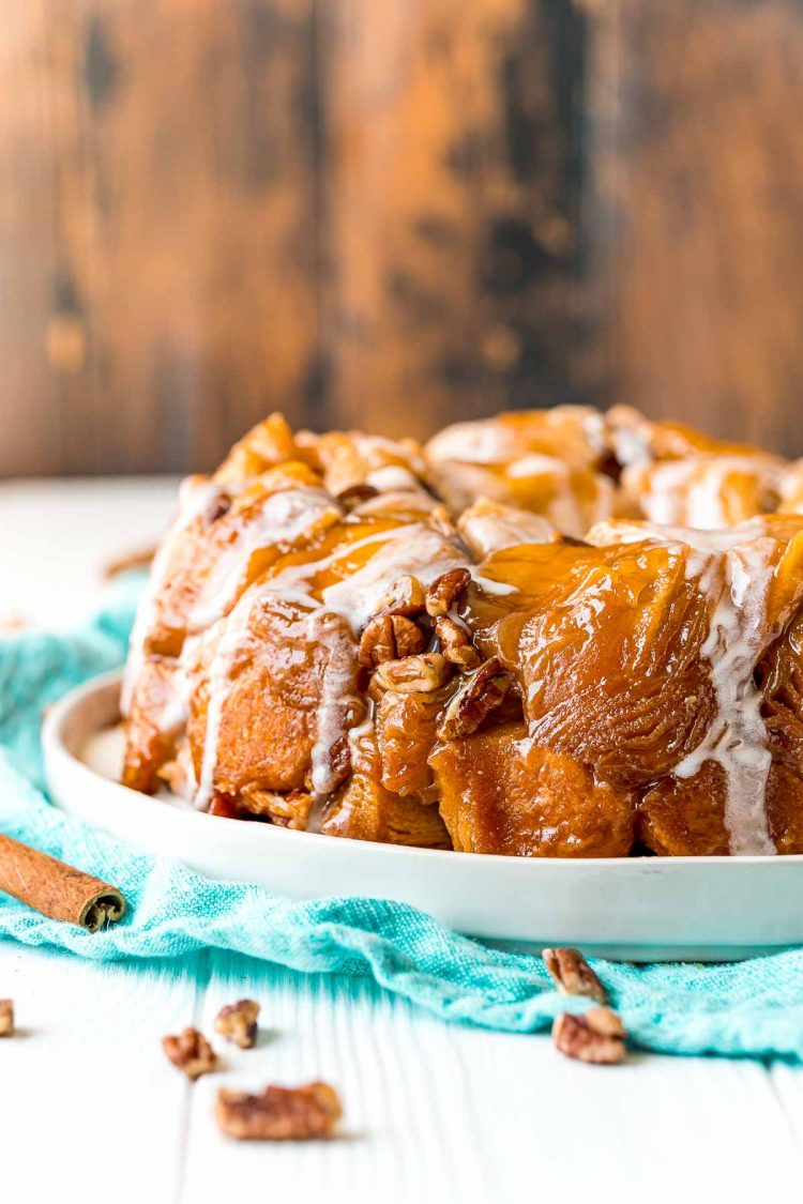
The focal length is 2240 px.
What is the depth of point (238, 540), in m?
0.589
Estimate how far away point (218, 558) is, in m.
0.592
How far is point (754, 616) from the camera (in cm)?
52.2
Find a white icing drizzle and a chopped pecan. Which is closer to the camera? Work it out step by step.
White icing drizzle: pixel (728, 658), depth: about 52.2 cm
Chopped pecan: pixel (279, 1113), depth: about 43.2 cm
Depths: 43.2 < 52.2
Answer: chopped pecan
